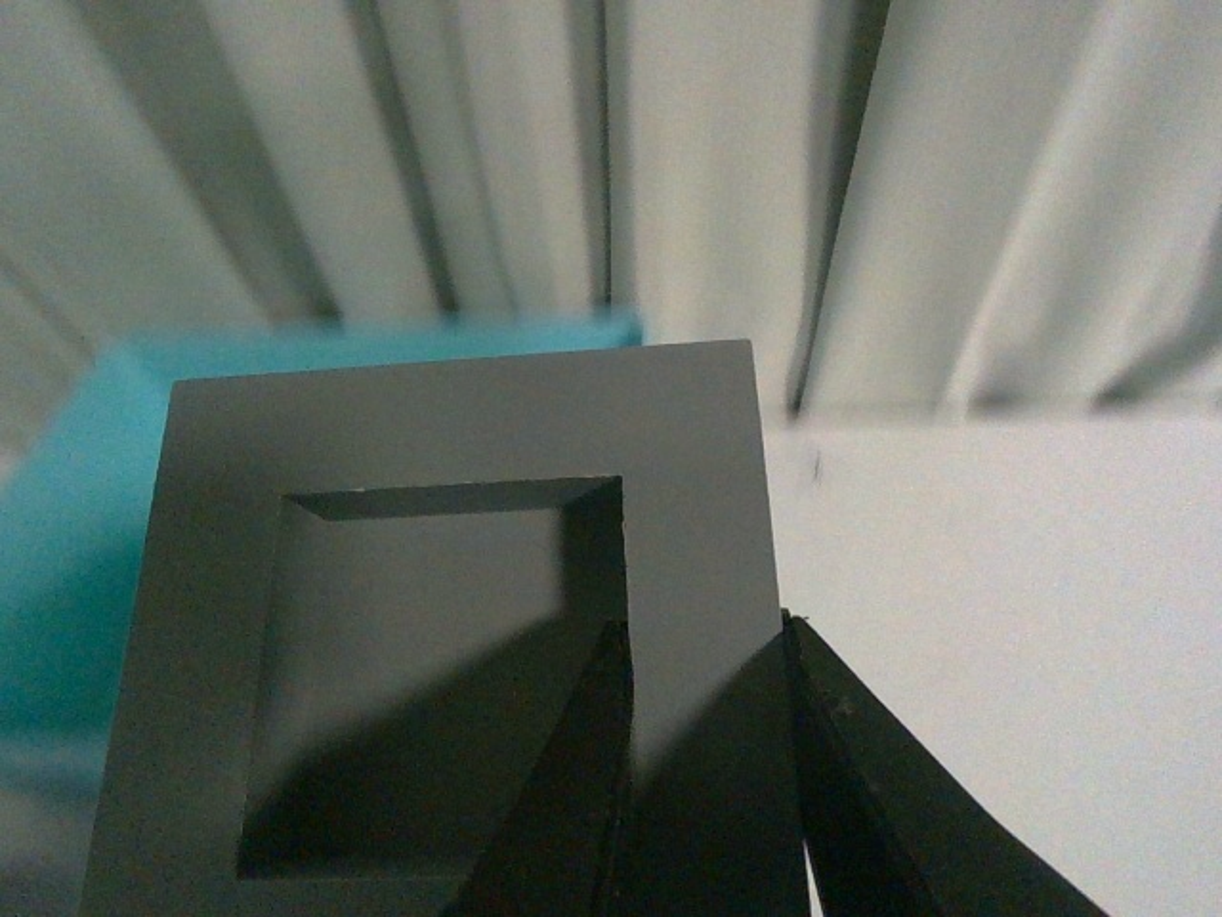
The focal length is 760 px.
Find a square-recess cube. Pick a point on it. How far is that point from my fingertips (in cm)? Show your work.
Where the fingertips would meet: at (672, 638), depth ≈ 10.0 cm
Square-recess cube: at (396, 553), depth ≈ 11.5 cm
Forward = object depth - fingertip depth = 11.5 - 10.0 = 1.5 cm
Right of the fingertips ≈ -4.0 cm
Down from the fingertips ≈ -1.0 cm
Straight-line distance = √(forward² + right² + down²) = √(1.5² + (-4.0)² + (-1.0)²) = 4.4 cm
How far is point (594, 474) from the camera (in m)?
0.104
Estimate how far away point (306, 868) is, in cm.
9.5
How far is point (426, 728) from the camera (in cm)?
10.5
